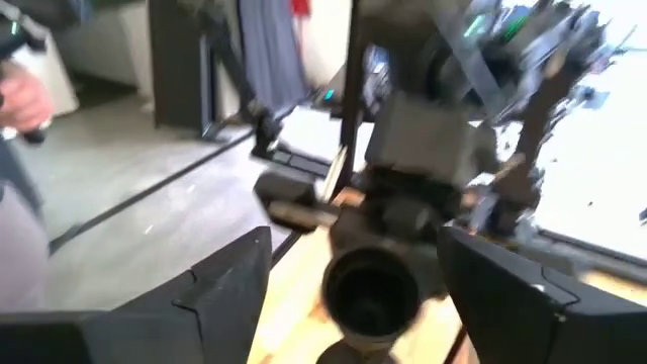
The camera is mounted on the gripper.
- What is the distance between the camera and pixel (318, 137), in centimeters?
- about 298.7cm
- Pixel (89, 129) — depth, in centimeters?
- about 283.8cm
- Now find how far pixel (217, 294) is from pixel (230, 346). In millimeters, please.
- about 16mm
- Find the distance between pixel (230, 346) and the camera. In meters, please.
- about 0.073m
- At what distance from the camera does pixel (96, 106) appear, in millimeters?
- about 3265mm
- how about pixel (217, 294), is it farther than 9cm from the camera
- no
